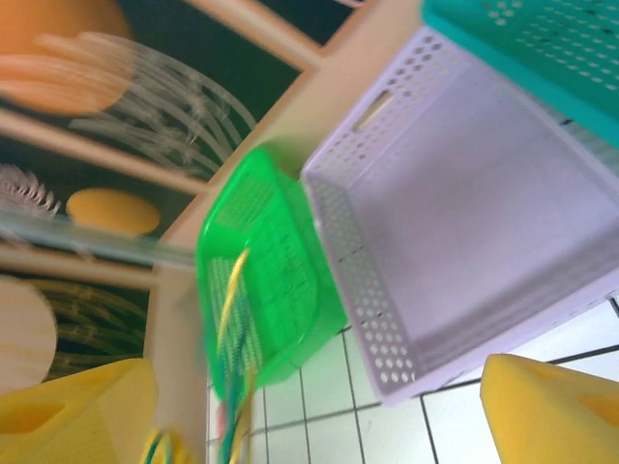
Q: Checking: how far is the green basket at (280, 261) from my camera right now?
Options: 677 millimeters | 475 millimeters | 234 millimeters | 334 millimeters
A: 677 millimeters
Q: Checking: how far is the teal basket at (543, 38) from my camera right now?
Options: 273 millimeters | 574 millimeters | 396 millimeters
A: 396 millimeters
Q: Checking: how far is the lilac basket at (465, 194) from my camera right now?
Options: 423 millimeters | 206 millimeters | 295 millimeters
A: 423 millimeters
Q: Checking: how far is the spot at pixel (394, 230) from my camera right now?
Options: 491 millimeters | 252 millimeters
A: 491 millimeters
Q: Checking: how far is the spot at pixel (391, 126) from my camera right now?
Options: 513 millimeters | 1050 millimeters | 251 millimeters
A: 513 millimeters
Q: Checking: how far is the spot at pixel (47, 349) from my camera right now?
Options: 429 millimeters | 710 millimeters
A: 710 millimeters
